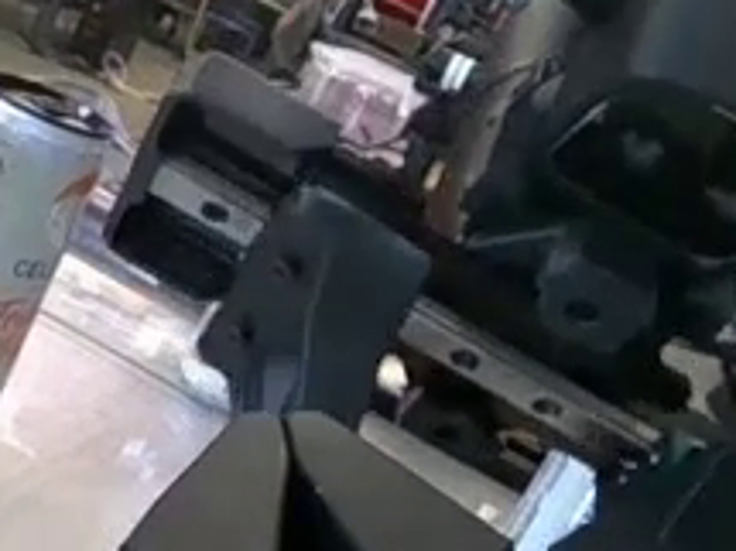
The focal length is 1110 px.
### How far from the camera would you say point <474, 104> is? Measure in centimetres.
25.4 centimetres

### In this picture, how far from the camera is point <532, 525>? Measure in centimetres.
41.7 centimetres

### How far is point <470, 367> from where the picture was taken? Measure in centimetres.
23.4 centimetres

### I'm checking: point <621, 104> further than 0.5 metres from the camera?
nope

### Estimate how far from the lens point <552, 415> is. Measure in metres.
0.240 metres

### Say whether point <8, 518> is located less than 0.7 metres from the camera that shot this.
yep

